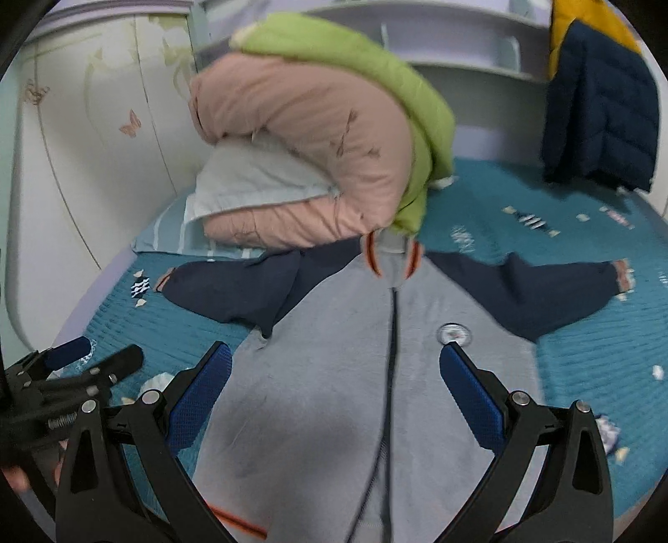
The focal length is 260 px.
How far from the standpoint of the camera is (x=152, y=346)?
0.394 metres

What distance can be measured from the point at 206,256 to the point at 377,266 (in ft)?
1.358

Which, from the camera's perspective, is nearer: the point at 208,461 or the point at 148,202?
the point at 208,461

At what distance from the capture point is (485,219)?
54.7cm

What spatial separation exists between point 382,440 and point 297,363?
0.160 meters

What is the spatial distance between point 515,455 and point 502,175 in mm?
954

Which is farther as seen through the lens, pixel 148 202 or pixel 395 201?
pixel 148 202

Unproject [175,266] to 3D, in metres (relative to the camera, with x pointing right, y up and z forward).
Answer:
(-0.406, 0.015, 0.573)

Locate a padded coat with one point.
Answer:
[597, 100]

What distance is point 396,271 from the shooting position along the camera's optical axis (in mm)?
457

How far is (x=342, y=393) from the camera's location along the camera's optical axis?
309 mm

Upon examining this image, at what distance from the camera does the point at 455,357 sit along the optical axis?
9.6cm

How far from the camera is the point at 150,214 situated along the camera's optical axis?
657 millimetres

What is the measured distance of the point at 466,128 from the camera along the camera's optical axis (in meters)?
0.788

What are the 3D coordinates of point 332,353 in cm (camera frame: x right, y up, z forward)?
(-0.3, -11.6, 35.7)

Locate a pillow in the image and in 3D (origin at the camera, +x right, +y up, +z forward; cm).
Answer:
[255,180], at (-16.1, 18.9, 48.9)

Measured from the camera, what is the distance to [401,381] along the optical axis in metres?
0.306

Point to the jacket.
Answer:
(376, 376)

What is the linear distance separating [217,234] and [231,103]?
302 mm

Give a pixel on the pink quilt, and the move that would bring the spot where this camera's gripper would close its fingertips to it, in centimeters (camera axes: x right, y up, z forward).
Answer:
(309, 150), offset (-4.8, 27.2, 33.2)

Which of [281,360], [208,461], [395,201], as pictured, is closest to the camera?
[208,461]
